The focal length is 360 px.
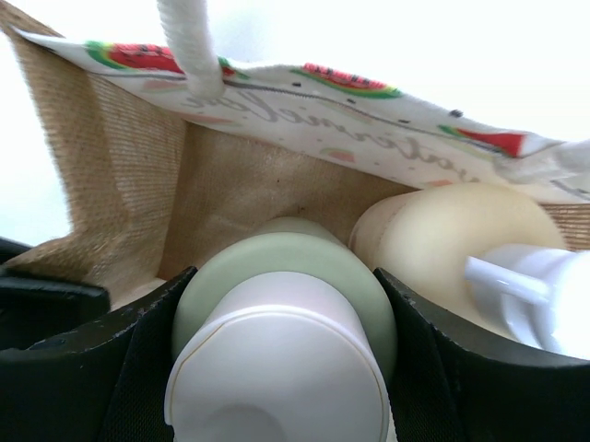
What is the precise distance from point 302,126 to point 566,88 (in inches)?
8.22

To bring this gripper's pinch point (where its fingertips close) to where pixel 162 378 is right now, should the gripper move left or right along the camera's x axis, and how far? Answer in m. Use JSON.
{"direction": "left", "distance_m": 0.032}

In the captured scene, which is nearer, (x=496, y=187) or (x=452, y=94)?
(x=496, y=187)

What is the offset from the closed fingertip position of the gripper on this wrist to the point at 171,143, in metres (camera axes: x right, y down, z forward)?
(-0.064, -0.064, 0.048)

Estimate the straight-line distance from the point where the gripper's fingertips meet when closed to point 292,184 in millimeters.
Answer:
110

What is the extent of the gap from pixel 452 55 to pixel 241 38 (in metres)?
0.15

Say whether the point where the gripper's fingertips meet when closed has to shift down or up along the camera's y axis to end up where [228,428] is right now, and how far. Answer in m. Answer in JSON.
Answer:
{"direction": "down", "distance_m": 0.021}

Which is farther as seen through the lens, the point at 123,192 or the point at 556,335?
the point at 123,192

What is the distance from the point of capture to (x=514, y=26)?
0.25m

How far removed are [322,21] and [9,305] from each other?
9.44 inches

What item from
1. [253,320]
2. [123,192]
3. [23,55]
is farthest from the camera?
[123,192]

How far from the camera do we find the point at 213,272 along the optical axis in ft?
0.34

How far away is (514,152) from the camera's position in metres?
0.11

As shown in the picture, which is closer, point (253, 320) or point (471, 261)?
point (253, 320)

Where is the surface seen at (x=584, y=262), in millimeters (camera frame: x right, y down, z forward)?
(72, 10, 89)

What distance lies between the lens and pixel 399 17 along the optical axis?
0.25m

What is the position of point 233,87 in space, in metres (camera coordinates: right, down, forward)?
(-0.020, -0.046, 0.120)

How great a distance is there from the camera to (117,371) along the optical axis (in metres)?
0.07

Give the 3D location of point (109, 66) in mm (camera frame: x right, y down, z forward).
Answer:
(-56, -47, 107)

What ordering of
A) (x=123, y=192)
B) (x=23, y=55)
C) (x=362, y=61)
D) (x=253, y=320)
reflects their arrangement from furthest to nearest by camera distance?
(x=362, y=61) → (x=123, y=192) → (x=23, y=55) → (x=253, y=320)

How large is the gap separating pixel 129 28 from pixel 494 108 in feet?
0.85

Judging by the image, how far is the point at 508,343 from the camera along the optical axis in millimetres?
75

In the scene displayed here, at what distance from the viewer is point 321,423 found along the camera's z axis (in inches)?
2.81

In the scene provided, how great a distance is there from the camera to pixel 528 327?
0.308ft

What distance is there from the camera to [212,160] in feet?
0.81
